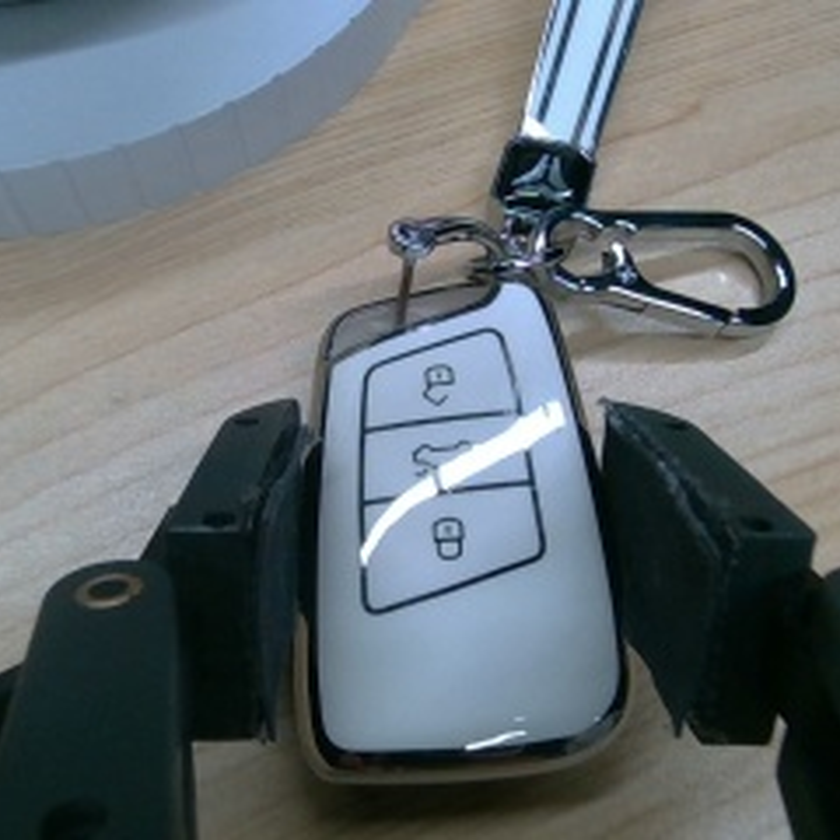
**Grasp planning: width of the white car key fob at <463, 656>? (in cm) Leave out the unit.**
3.2

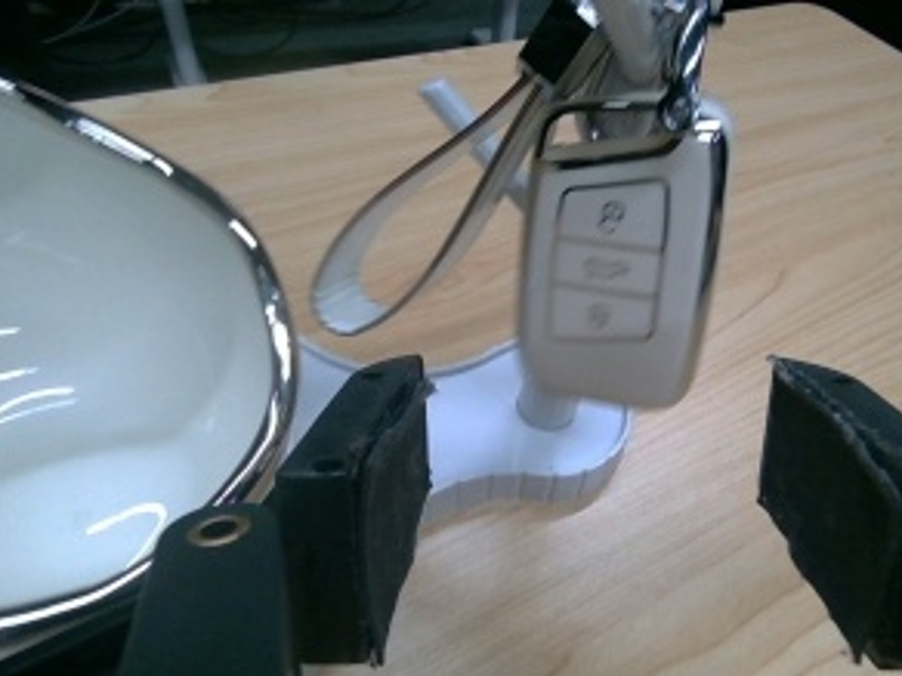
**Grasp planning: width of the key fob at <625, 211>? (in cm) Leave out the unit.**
3.8

